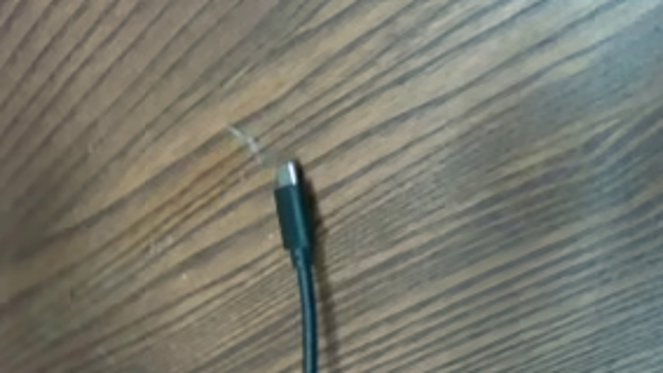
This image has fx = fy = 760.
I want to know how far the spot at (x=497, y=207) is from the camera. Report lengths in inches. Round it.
9

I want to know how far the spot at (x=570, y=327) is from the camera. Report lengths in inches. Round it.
9

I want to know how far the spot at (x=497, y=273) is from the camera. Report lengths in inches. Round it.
9

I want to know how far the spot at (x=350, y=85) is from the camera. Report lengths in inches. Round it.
9

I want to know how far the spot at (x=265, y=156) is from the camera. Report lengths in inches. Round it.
10

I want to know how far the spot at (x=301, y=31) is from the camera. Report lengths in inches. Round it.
9

